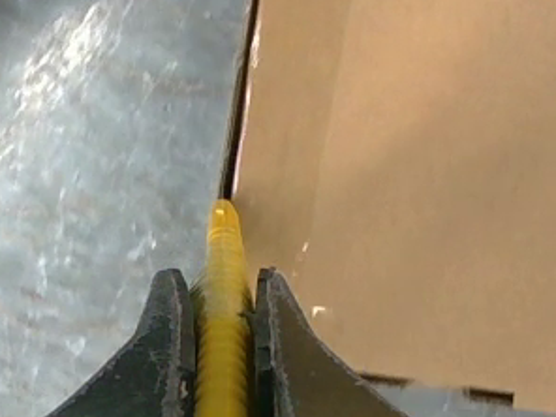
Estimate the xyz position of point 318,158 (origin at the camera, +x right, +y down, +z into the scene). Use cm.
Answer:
(1.1, -1.4, 20.4)

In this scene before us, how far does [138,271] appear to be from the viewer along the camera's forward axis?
0.237 m

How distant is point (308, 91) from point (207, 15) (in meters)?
0.050

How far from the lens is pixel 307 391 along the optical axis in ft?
0.292

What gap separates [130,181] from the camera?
0.233 metres

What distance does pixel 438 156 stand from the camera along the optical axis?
0.672 ft

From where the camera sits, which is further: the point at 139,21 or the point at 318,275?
the point at 139,21

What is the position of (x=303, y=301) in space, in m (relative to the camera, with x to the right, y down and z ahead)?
(0.007, 0.026, 0.208)

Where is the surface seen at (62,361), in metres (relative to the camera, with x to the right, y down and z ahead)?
(-0.071, 0.051, 0.240)

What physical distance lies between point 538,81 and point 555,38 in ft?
0.040

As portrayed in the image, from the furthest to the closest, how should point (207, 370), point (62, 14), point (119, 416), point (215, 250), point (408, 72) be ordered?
point (62, 14) > point (408, 72) > point (215, 250) > point (207, 370) > point (119, 416)

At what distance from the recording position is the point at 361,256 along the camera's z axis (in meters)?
0.207

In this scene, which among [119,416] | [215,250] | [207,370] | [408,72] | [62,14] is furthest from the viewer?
[62,14]

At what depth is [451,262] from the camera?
8.20 inches

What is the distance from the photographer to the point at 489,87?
0.665ft

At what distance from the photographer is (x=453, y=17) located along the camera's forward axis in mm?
200

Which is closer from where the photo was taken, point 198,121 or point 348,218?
point 348,218

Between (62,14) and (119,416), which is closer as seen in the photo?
(119,416)

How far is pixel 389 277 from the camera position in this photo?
208 millimetres

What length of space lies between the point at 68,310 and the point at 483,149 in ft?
0.454

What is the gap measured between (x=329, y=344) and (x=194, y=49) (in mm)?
99

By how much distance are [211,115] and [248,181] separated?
39 mm

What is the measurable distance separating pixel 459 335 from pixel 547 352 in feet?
0.087
